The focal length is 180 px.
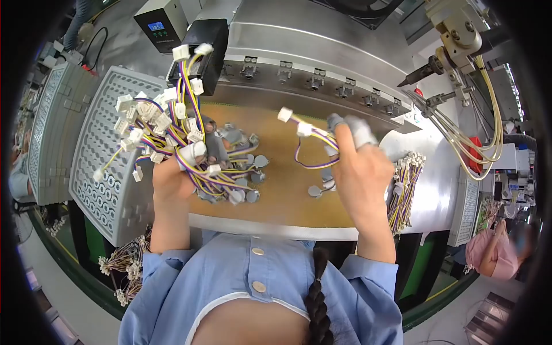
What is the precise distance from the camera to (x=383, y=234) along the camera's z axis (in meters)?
0.23

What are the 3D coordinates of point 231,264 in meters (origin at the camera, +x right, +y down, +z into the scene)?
(-0.064, 0.115, 0.207)

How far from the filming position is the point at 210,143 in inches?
6.18

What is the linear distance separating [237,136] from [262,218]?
17.7 centimetres

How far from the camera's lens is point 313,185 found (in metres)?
0.36

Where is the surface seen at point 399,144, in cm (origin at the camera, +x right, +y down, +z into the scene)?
(40.4, -11.2, 48.4)

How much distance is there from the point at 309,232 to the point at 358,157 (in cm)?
24.0

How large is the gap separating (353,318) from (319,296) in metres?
0.07

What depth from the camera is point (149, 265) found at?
20.3 centimetres

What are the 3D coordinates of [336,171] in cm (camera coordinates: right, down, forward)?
(6.8, -0.7, 20.1)

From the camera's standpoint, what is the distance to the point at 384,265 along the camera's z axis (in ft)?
0.82

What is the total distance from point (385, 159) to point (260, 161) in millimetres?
233

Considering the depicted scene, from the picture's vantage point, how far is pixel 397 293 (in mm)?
706

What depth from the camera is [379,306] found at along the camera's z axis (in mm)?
172

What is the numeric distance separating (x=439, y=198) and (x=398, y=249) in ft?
5.04

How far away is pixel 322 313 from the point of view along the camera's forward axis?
0.17 meters

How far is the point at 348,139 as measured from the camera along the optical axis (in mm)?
182
